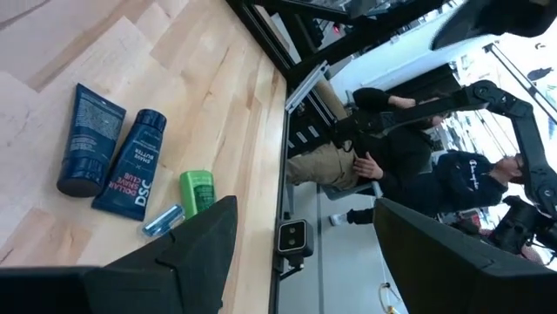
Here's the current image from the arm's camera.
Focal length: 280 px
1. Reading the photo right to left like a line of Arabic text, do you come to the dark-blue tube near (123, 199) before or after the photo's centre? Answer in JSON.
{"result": "after"}
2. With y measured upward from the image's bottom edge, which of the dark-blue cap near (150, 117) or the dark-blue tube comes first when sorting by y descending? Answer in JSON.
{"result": "the dark-blue cap"}
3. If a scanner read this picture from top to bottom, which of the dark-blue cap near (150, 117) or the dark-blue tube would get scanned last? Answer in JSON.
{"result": "the dark-blue tube"}
